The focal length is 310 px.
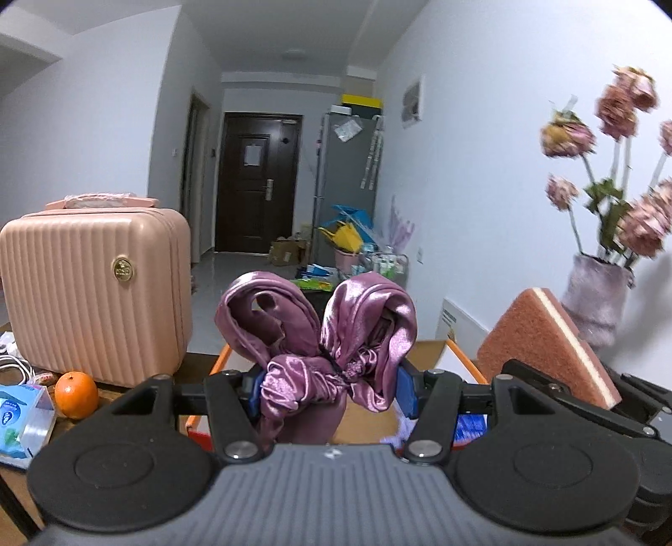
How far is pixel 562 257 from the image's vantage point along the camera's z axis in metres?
0.752

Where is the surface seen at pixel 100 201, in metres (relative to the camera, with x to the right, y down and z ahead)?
(-0.332, -0.113, 0.344)

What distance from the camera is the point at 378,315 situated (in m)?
0.130

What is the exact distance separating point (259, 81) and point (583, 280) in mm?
4621

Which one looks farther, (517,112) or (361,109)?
(361,109)

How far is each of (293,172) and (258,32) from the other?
2229mm

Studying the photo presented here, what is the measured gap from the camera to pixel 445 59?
4.670ft

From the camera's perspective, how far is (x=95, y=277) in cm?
29.5

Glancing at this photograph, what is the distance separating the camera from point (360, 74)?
3.110m

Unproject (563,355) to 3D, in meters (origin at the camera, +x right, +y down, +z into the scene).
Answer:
(0.132, 0.043, 0.142)

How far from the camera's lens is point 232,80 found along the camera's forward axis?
366.2 centimetres

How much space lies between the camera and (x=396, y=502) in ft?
0.146

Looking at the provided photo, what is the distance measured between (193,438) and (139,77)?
9.619 feet

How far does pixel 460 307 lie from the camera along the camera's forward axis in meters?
1.349

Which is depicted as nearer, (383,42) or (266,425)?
(266,425)

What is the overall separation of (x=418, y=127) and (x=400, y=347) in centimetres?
211.7

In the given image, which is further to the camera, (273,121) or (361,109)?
(273,121)

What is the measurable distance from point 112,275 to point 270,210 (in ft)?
14.617

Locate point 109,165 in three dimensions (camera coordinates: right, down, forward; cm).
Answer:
(-193.0, -99.6, 205.7)

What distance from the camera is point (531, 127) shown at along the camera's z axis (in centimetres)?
84.4

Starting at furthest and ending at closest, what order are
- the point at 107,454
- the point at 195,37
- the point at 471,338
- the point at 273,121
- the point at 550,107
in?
1. the point at 273,121
2. the point at 195,37
3. the point at 471,338
4. the point at 550,107
5. the point at 107,454

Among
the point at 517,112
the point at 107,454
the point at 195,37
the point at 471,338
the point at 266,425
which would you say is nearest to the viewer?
the point at 107,454

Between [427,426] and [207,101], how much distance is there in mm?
4278
